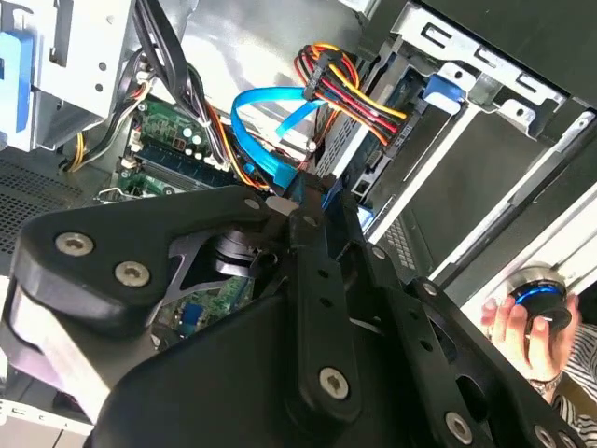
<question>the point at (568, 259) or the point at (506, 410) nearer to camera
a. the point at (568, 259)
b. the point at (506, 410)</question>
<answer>b.</answer>
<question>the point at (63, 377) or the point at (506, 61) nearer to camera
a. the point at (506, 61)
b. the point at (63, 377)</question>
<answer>b.</answer>
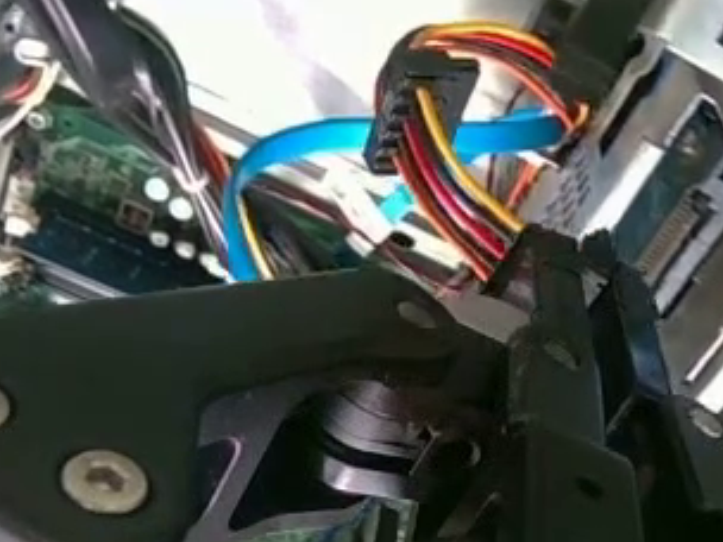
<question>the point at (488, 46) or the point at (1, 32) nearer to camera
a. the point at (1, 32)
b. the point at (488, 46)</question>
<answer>b.</answer>
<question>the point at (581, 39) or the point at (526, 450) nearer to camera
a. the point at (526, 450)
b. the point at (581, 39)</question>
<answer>a.</answer>
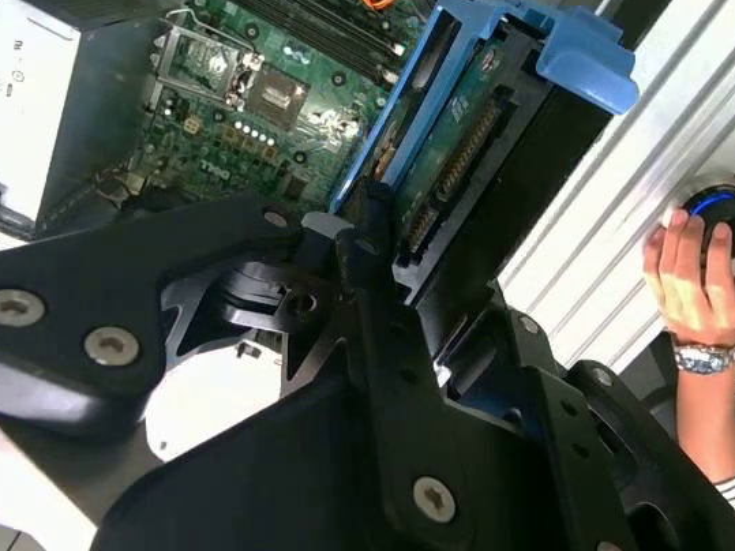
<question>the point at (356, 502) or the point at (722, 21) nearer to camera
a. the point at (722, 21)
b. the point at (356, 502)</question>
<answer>b.</answer>
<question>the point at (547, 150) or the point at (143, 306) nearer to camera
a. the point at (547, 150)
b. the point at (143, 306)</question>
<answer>b.</answer>
